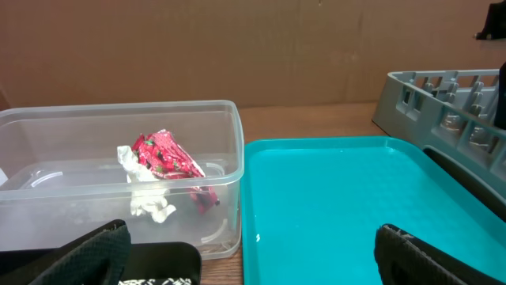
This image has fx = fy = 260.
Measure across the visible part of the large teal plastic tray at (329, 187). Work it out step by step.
Actual size: about 30.0 cm
Edges: (242, 211), (488, 209)
Size in pixels = sqrt((488 - 242)^2 + (211 - 209)^2) = 246 px
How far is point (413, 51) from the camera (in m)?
0.60
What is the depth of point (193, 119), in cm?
37.2
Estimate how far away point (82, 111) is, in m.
0.35
